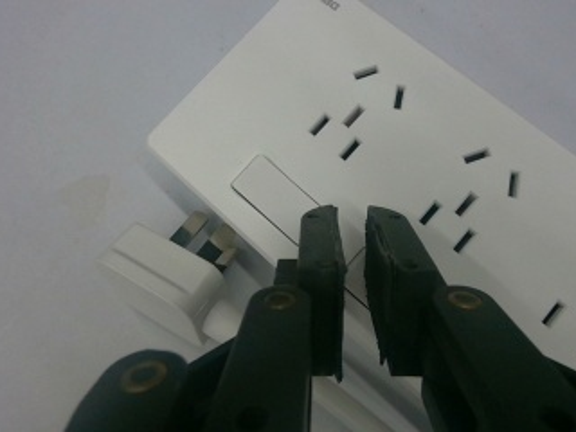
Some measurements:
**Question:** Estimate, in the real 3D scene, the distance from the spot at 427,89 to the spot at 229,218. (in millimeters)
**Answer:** 75mm

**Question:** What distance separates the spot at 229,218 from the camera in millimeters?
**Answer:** 123mm

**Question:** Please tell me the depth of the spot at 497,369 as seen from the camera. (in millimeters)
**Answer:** 52mm

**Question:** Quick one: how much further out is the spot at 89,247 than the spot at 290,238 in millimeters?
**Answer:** 31mm

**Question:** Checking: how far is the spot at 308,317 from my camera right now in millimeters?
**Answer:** 66mm

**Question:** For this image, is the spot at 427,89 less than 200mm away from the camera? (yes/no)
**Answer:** yes

